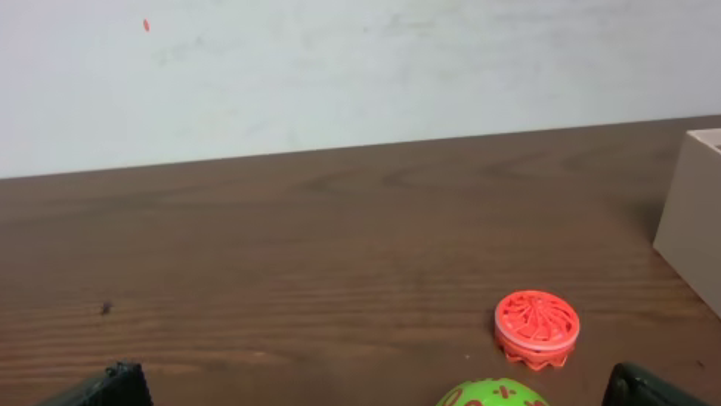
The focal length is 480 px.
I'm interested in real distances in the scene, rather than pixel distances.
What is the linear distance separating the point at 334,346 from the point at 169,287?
161 mm

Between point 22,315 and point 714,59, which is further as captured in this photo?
point 714,59

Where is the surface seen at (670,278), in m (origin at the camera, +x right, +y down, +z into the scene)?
(0.235, 0.057, 0.356)

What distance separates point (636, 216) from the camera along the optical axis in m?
0.432

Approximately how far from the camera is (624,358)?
0.973 ft

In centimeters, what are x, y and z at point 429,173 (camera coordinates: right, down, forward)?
(7.6, -3.2, 53.5)

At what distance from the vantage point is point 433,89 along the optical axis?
0.575 metres

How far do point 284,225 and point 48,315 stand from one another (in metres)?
0.207

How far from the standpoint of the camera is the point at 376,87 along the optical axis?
57.2 centimetres

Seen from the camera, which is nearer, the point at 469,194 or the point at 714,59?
the point at 469,194

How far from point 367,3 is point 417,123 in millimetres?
151

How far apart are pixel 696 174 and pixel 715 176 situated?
0.021 m

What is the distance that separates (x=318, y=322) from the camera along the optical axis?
0.347 meters

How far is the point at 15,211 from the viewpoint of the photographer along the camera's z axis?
21.28 inches

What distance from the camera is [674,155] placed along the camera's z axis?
524mm

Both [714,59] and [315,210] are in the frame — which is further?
[714,59]

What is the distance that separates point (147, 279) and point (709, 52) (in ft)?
2.180

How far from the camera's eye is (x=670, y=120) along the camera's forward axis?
1.991 ft

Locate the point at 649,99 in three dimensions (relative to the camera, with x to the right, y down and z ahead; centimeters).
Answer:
(35.9, -12.8, 59.2)

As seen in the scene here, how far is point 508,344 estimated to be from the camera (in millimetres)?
296

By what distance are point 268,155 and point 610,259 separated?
0.409m

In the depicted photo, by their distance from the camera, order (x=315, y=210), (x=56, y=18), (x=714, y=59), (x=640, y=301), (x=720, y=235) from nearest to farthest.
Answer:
(x=720, y=235) < (x=640, y=301) < (x=315, y=210) < (x=56, y=18) < (x=714, y=59)

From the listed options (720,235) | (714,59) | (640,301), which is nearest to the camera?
(720,235)
